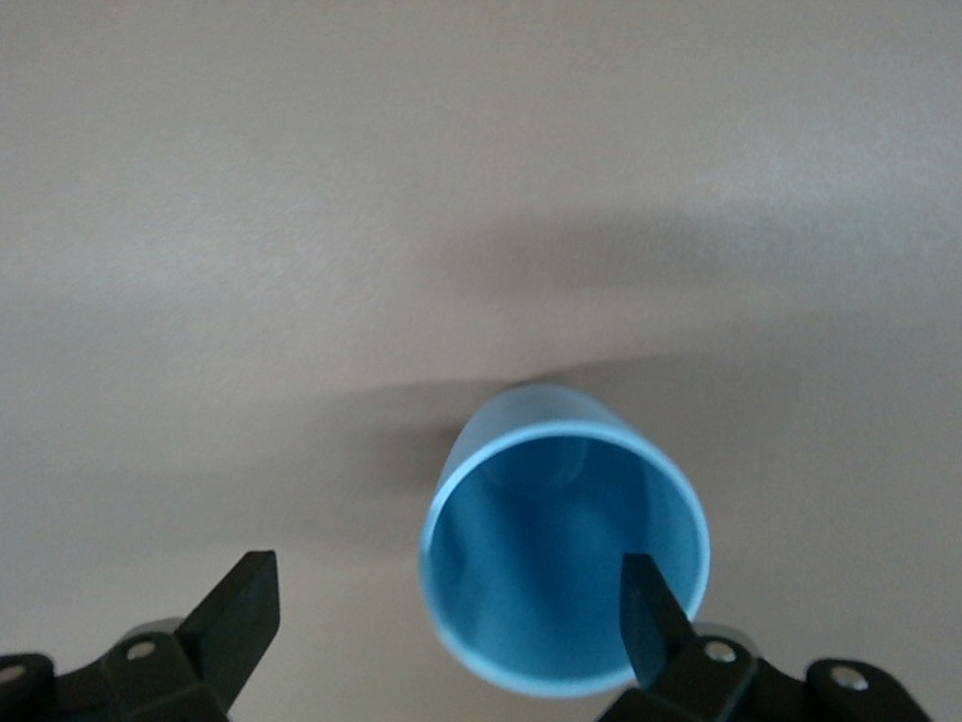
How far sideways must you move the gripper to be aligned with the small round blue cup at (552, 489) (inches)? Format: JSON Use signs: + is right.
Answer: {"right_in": 1.6}
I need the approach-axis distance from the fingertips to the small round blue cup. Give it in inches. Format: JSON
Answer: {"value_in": 3.7}
